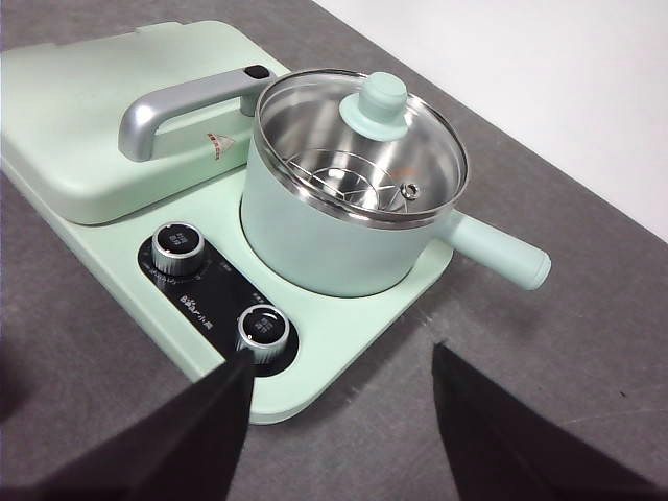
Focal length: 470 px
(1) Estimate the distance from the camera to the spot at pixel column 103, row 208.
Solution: 32.0 centimeters.
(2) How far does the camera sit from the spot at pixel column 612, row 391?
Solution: 43.9 centimeters.
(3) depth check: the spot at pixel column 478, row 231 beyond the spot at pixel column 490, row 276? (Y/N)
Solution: N.
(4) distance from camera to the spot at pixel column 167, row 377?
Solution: 33.3 centimeters.
